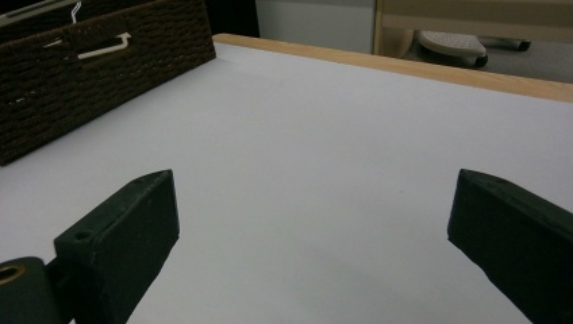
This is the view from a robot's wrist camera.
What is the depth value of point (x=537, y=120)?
Somewhere near 31.1 centimeters.
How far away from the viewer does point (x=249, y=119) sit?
Point (x=249, y=119) sits about 38.4 centimeters away.
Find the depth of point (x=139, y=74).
Looks like 46.0 centimeters.
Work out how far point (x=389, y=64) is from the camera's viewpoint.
49.8 centimeters, roughly.
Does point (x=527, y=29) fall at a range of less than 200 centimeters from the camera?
Yes
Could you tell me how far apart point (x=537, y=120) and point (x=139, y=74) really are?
approx 52.9 centimeters
